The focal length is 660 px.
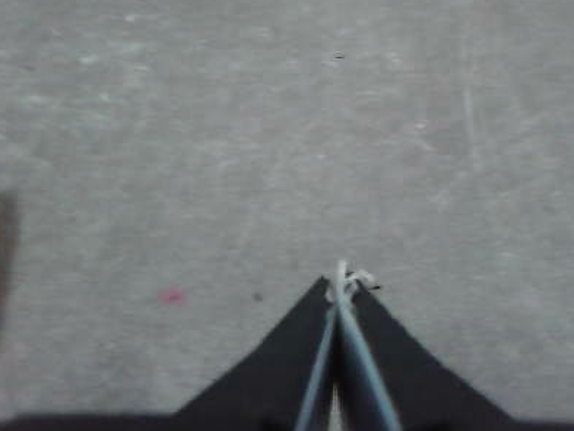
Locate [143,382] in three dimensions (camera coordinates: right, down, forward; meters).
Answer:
(-0.054, 0.064, 0.265)

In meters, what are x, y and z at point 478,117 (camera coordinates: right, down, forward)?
(0.122, -0.062, 0.408)

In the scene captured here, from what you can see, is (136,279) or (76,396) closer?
(76,396)

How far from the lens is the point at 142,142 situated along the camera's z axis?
0.402 m

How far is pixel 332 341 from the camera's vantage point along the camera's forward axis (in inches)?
4.41

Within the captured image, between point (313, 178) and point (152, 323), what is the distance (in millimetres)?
123

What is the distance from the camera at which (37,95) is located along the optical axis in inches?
17.92

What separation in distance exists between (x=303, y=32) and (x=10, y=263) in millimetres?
297

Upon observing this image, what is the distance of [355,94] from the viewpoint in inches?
17.29

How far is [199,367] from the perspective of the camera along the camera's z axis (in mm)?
269

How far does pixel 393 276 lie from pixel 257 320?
0.065 meters

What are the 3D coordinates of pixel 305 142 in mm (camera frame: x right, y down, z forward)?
(11, -44, 394)

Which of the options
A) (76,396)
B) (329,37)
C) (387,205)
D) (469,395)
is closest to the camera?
(469,395)

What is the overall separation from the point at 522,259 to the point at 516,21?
29.8cm

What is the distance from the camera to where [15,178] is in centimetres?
37.9

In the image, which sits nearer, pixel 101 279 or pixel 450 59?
pixel 101 279

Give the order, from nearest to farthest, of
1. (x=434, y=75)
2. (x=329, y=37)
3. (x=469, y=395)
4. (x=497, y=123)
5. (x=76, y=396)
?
1. (x=469, y=395)
2. (x=76, y=396)
3. (x=497, y=123)
4. (x=434, y=75)
5. (x=329, y=37)

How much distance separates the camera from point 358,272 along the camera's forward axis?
30.5 cm

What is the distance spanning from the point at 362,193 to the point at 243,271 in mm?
82

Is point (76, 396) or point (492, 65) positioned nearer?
point (76, 396)

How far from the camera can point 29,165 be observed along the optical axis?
15.30 inches

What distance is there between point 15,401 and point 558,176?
28.3cm

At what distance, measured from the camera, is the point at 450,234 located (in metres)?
0.322
